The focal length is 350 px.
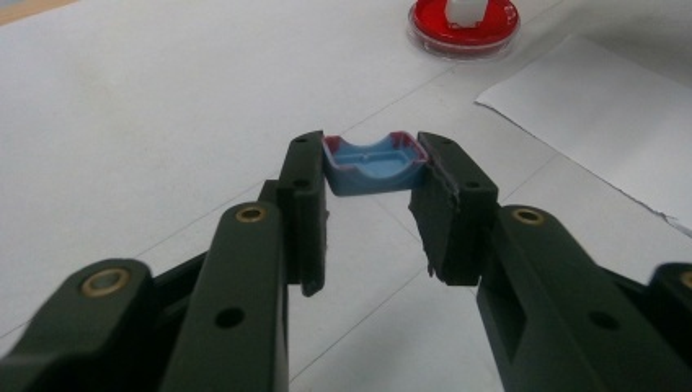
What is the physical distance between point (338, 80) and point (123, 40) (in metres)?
0.184

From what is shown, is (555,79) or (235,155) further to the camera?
(555,79)

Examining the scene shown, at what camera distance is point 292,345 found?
143 mm

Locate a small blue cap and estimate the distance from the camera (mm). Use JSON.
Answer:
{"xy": [374, 165], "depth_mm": 83}

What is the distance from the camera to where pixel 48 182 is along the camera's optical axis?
7.74 inches

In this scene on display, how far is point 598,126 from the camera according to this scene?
20.6 centimetres

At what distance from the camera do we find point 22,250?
172mm

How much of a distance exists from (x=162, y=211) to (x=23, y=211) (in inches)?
2.94

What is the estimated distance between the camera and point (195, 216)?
181mm

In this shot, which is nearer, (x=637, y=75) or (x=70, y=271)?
(x=70, y=271)

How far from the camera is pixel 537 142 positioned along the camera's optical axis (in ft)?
0.662

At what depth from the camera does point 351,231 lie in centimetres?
17.3

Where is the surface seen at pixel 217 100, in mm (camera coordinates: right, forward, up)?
(-84, 234, 63)

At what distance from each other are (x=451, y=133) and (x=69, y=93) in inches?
10.18

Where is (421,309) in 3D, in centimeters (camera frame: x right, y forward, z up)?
(3.3, 15.0, -4.8)

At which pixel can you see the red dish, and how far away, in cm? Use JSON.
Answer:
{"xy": [433, 20], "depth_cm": 25.5}

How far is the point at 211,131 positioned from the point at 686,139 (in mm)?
275

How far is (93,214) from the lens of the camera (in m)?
0.183

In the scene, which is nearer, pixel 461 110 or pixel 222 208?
pixel 222 208
